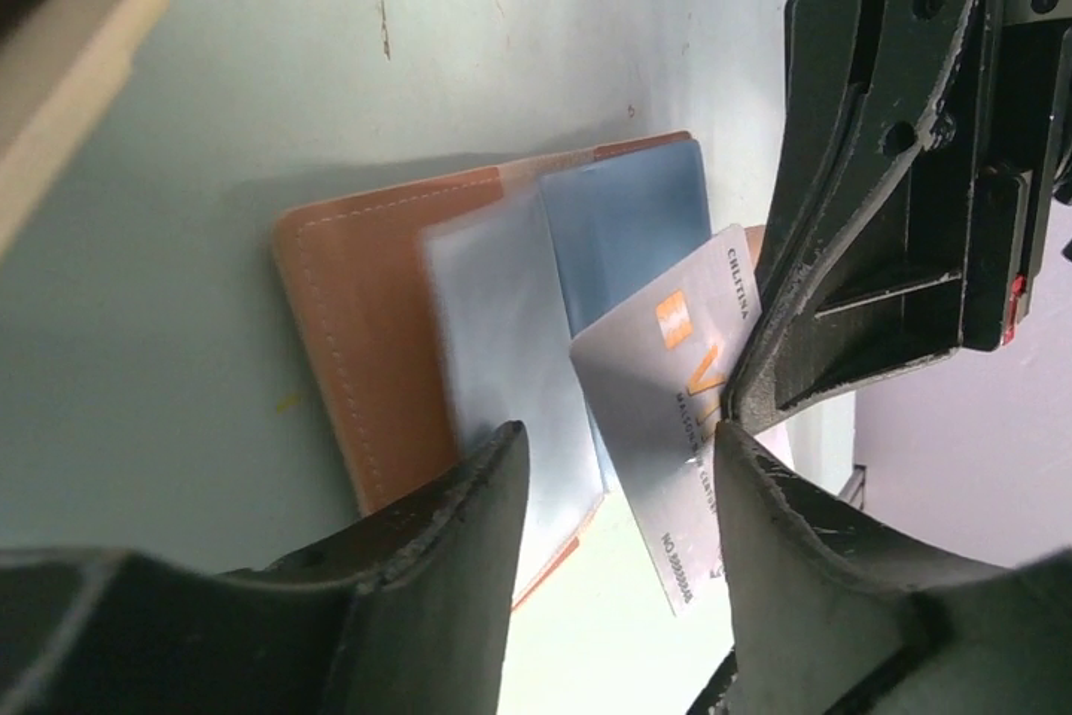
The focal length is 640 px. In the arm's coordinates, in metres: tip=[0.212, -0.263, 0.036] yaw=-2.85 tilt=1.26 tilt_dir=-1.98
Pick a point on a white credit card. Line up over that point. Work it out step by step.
White credit card: at (655, 353)
Where the gripper would land: (619, 436)
Gap right in the picture ≈ -0.009 m, ignoring height (the point only appears right of the landing spot because of the viewpoint)
Gap up in the picture ≈ 0.020 m
Picture right, in the arm's axes = (cos(yaw), sin(yaw)) = (cos(-2.85), sin(-2.85)) = (-0.958, -0.287)
Picture up, in the arm's axes = (-sin(yaw), cos(yaw)) = (0.287, -0.958)
Move = gap right × picture right + gap up × picture up = -0.009 × (-0.958, -0.287) + 0.020 × (0.287, -0.958) = (0.014, -0.017) m
Target = tip + move = (0.212, -0.263) + (0.014, -0.017) = (0.226, -0.280) m
Length of the move = √(0.014² + (-0.017)²) = 0.022 m
Lined up before moving (within 0.02 m)? 0.022 ≥ 0.02, so no
